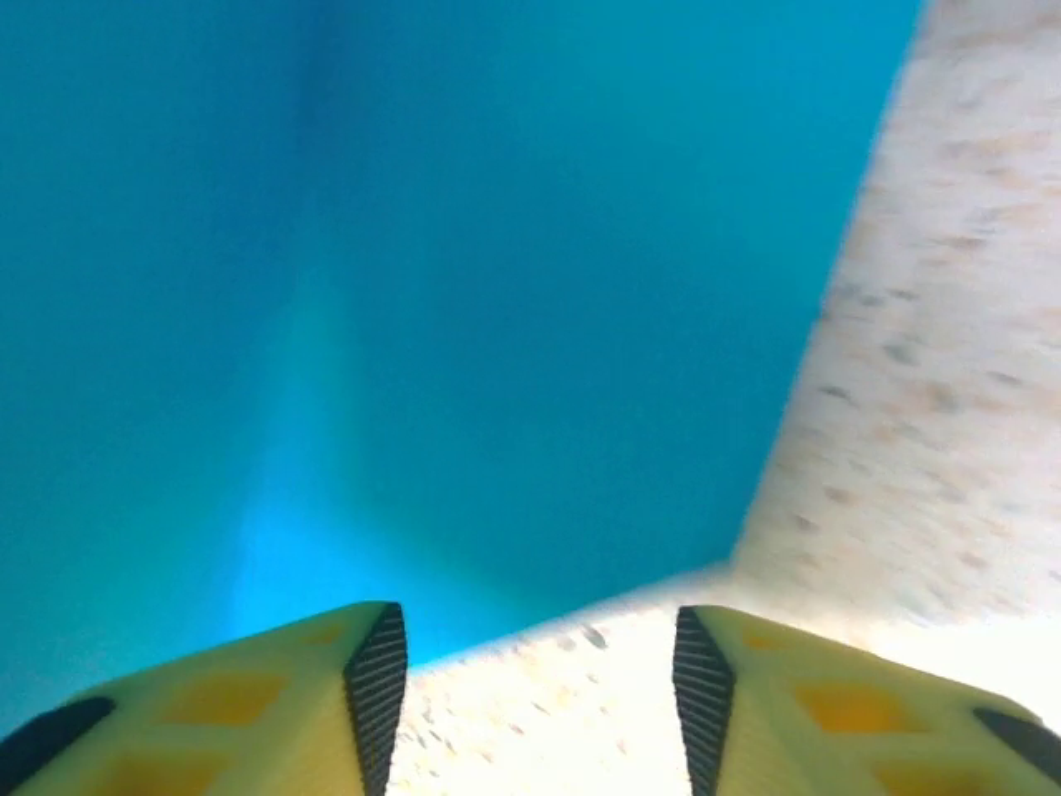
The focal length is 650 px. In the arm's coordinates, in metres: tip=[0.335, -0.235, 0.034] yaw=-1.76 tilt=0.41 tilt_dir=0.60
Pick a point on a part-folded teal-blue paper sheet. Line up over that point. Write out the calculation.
Part-folded teal-blue paper sheet: at (415, 302)
Where the gripper would land: (572, 577)
Offset right in the image ≈ -0.028 m
Offset up in the image ≈ 0.047 m
Image right, in the arm's axes = (cos(yaw), sin(yaw)) = (cos(-1.76), sin(-1.76)) = (-0.188, -0.982)
Image up, in the arm's axes = (-sin(yaw), cos(yaw)) = (0.982, -0.188)
Move = offset right · image right + offset up · image up = -0.028 · (-0.188, -0.982) + 0.047 · (0.982, -0.188) = (0.051, 0.019) m
Goal = tip + move = (0.335, -0.235) + (0.051, 0.019) = (0.386, -0.216) m
Distance to move = √(0.051² + 0.019²) = 0.054 m
Lined up before moving (within 0.02 m)? 0.054 ≥ 0.02, so no
